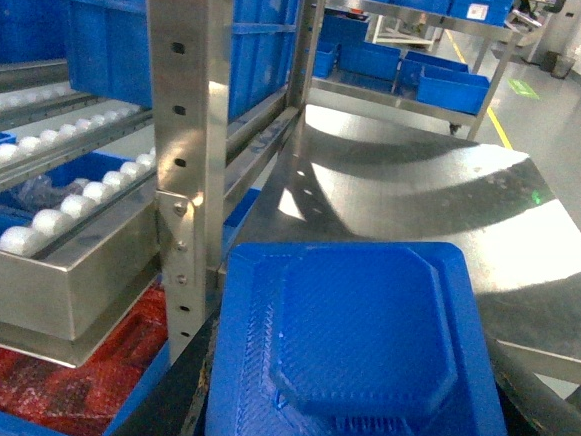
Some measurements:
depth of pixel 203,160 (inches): 14.1
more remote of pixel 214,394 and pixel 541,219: pixel 541,219
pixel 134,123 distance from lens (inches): 28.7
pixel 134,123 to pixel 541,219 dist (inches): 29.0
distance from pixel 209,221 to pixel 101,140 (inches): 13.6
